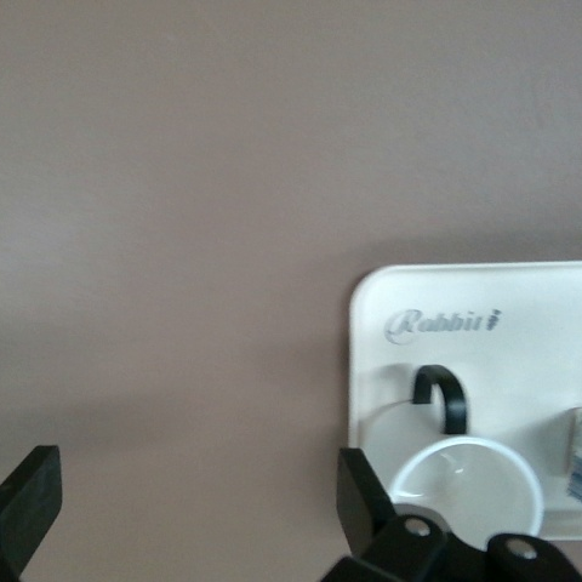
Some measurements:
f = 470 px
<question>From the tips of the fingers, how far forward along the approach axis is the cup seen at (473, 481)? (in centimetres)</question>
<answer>Looks like 19.7 centimetres.</answer>
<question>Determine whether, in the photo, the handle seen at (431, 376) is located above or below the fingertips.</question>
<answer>The handle seen at (431, 376) appears above the fingertips in the photo.</answer>
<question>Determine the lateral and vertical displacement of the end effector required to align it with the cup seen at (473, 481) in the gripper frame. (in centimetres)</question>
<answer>Go 20.4 centimetres right and 10.2 centimetres down.</answer>
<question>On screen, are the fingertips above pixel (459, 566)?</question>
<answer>Yes.</answer>
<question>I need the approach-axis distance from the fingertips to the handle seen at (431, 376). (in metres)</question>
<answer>Roughly 0.153 metres.</answer>
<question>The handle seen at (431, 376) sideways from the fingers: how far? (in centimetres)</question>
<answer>That's 14.7 centimetres right.</answer>
